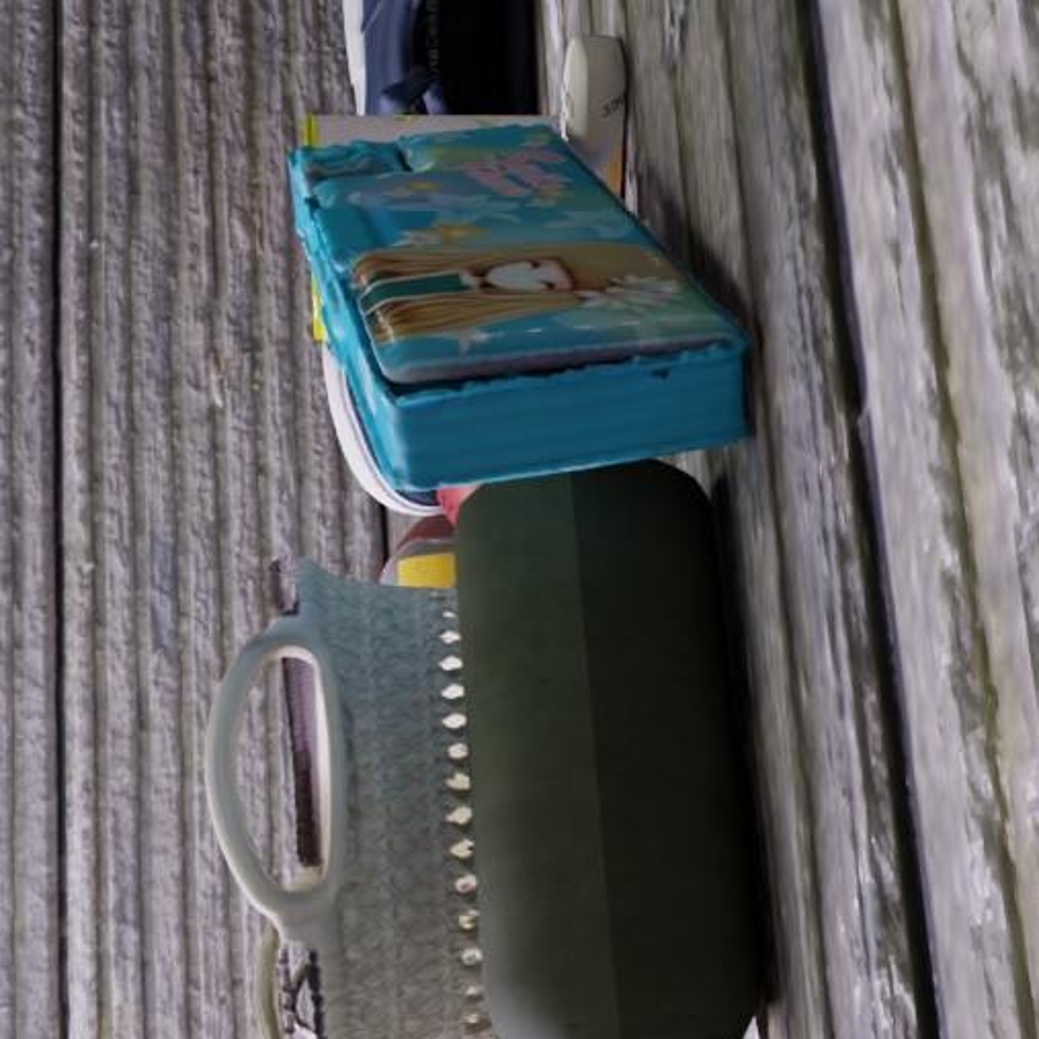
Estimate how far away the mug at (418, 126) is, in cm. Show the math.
Edge pixels: (316, 340), (552, 121)
Actual size ~ 12.2 cm
Apparent size = sqrt((552 - 316)**2 + (340 - 121)**2) = 322 px
Focal length ~ 1880 px
Depth = focal length * actual size / apparent size = 1880 * 12.2 / 322 = 71.2 cm
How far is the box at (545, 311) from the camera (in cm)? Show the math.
Edge pixels: (350, 396), (743, 329)
Actual size ~ 11.4 cm
Apparent size = sqrt((743 - 350)**2 + (396 - 329)**2) = 399 px
Depth = focal length * actual size / apparent size = 1880 * 11.4 / 399 = 53.7 cm
